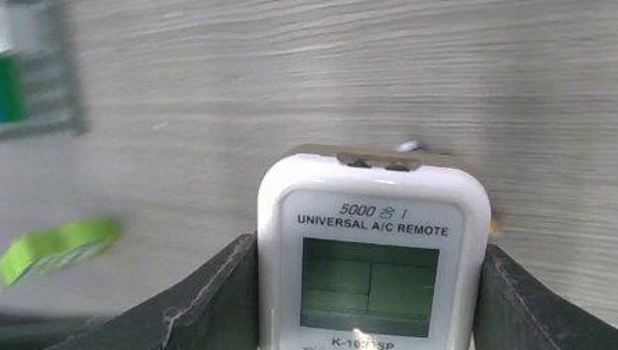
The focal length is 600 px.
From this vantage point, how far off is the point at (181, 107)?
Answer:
Close to 15.5 inches.
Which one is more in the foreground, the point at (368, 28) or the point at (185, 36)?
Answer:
the point at (368, 28)
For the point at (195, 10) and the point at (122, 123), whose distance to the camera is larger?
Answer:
That would be the point at (122, 123).
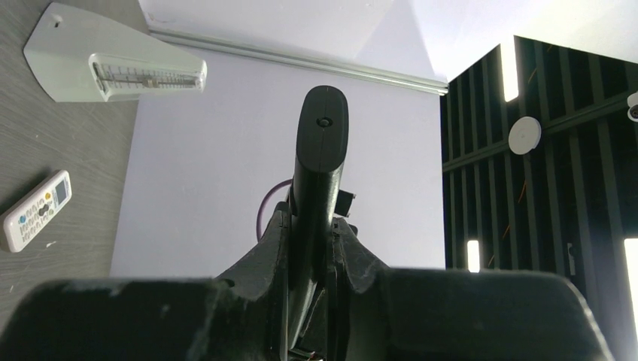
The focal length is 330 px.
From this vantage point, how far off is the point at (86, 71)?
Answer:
Close to 16.2 inches.
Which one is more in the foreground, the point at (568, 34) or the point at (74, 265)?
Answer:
the point at (74, 265)
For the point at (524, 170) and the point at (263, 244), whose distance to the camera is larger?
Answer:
That would be the point at (524, 170).
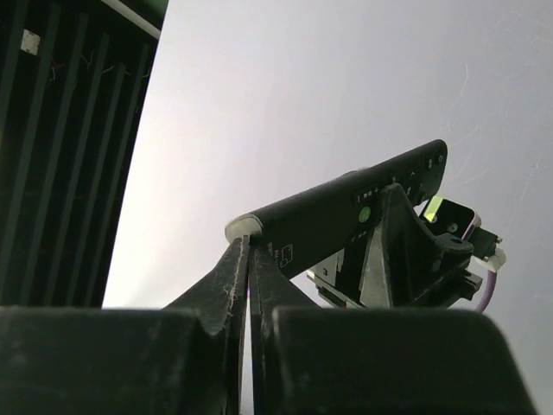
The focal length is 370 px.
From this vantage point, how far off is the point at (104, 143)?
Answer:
Close to 80.9 inches.
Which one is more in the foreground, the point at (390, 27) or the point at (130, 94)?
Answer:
the point at (390, 27)
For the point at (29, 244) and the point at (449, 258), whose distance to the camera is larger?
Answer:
That would be the point at (29, 244).
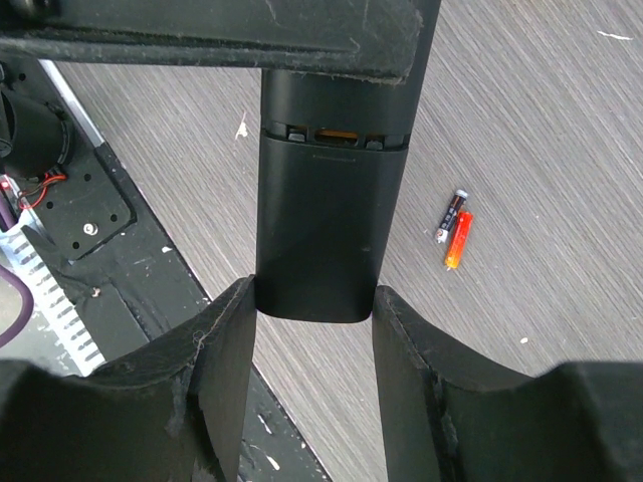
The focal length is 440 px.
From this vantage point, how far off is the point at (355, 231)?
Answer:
Close to 4.9 inches.
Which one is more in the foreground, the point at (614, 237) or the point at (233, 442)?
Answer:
the point at (233, 442)
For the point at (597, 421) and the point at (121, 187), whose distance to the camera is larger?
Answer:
That would be the point at (121, 187).
